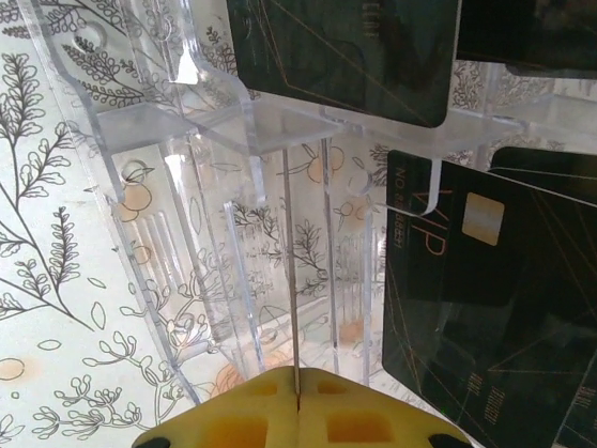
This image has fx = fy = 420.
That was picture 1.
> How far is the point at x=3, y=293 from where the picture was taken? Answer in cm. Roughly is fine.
I'd say 12cm.
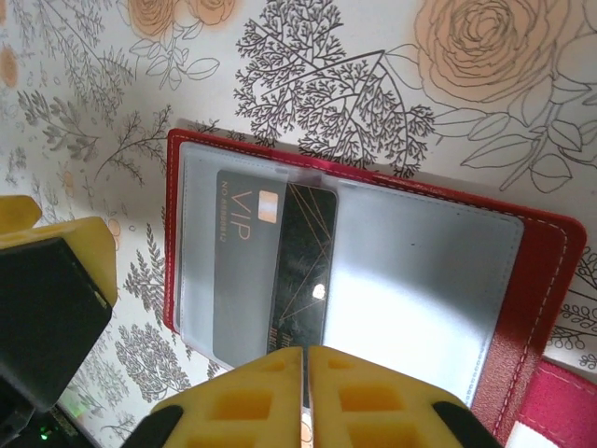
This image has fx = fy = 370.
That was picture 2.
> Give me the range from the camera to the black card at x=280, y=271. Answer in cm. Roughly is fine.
It's about 15cm away.
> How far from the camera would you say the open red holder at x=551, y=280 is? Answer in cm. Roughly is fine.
I'd estimate 10cm.
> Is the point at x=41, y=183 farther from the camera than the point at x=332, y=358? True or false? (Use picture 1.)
False.
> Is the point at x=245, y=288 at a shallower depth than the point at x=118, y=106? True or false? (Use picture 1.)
False.
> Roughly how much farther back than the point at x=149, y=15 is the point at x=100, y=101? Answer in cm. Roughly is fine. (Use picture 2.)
3cm more distance.
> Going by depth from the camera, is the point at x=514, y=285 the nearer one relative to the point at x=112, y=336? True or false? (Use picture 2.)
True.
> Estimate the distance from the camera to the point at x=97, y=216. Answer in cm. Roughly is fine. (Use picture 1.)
Depth: 12cm.
